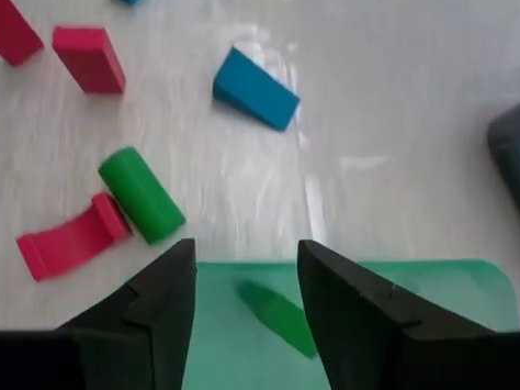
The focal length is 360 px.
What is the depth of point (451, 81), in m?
0.279
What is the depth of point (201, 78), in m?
0.275
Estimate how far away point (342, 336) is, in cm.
7.5
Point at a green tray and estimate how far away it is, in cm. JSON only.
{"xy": [241, 357], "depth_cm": 24.0}
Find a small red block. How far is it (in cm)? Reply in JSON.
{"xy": [56, 248], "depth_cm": 22.8}
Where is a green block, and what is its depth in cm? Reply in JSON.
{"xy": [144, 199], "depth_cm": 22.9}
